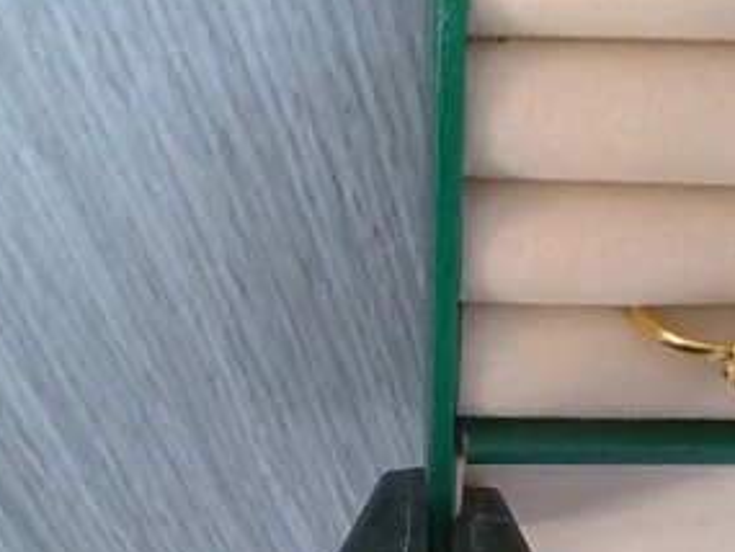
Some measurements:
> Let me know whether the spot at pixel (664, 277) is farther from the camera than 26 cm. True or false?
False
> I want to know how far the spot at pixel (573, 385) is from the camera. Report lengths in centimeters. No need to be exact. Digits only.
13
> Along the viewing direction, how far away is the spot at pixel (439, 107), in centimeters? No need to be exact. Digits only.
11
